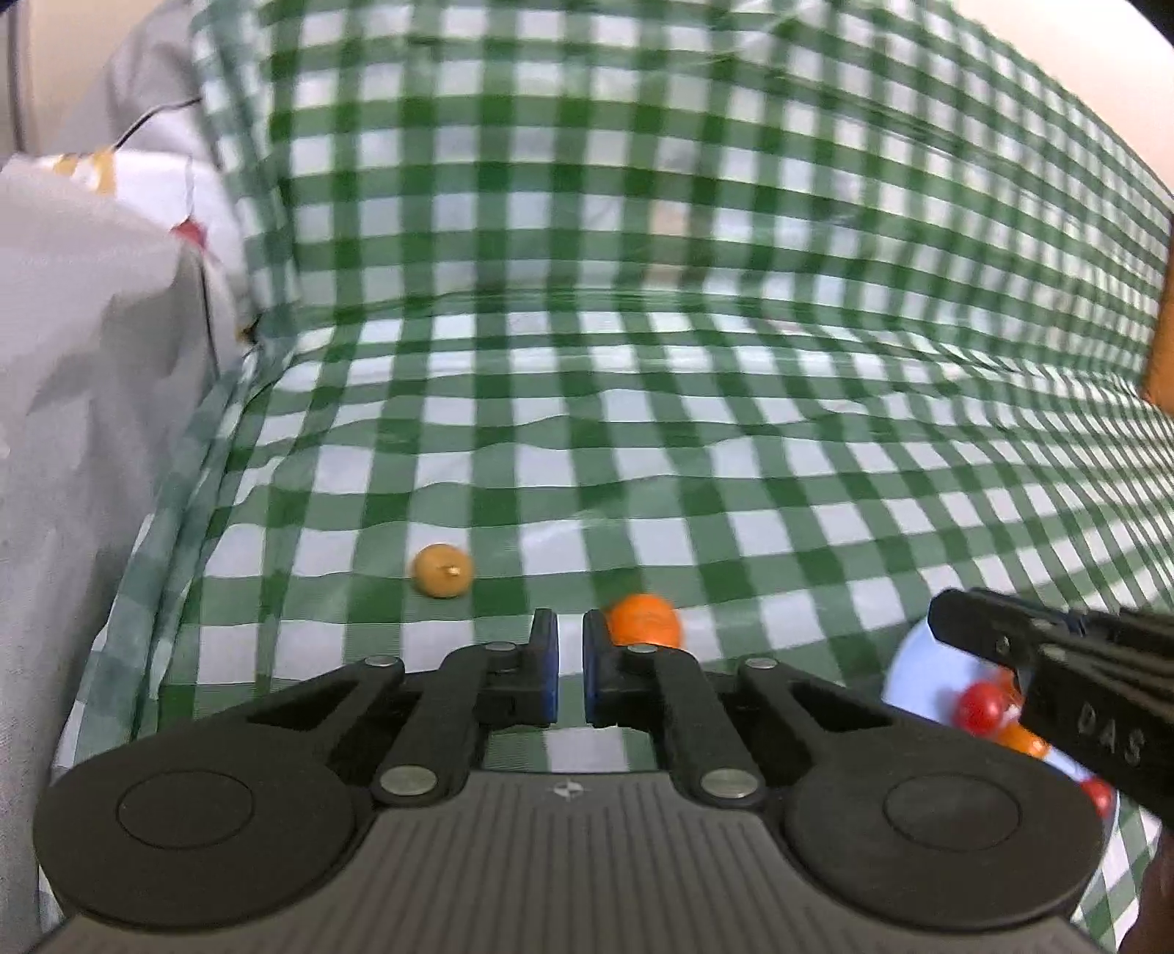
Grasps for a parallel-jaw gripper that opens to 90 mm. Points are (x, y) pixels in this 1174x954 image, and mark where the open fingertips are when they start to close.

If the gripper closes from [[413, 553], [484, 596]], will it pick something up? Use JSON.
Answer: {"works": true}

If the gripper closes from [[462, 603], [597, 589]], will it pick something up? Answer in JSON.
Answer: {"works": false, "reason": "finger_hits_object"}

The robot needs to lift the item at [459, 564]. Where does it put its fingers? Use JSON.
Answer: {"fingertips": [[393, 580], [492, 576]]}

